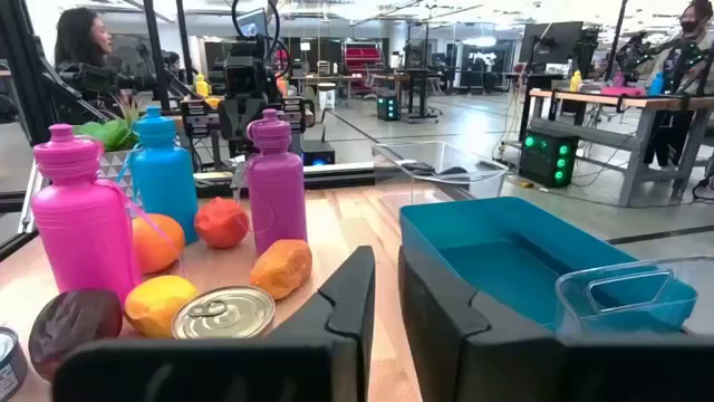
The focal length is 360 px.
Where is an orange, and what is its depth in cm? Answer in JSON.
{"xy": [157, 251], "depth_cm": 43.7}
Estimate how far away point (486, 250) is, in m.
0.506
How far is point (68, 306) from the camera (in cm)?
29.9
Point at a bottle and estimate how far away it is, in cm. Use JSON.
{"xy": [78, 206], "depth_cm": 32.8}
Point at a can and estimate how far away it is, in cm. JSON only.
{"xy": [231, 312], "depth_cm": 31.4}
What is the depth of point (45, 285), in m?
0.432
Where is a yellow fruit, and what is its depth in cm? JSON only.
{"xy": [160, 296], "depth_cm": 33.3}
